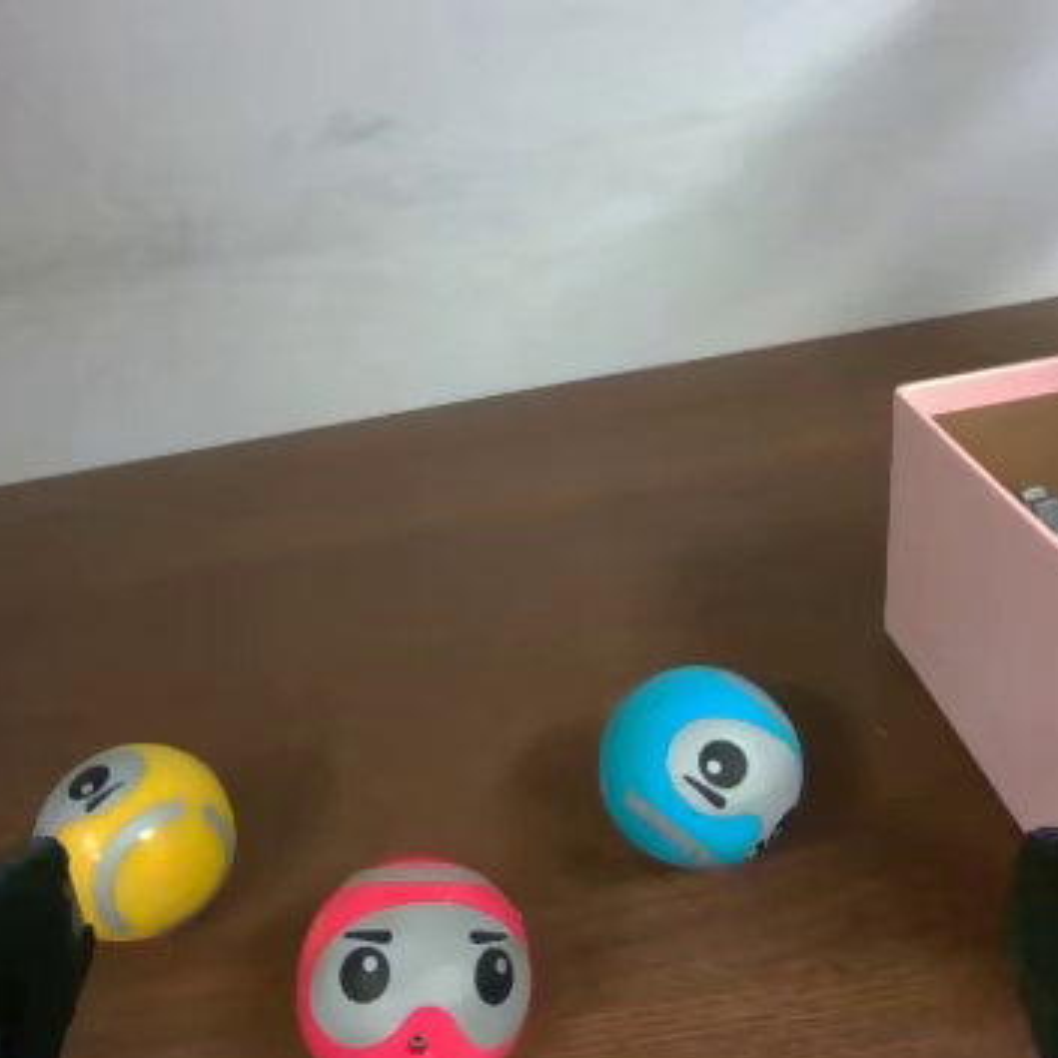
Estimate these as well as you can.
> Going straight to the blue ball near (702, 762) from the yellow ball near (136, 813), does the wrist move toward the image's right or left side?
right
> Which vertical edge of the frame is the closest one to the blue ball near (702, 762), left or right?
right
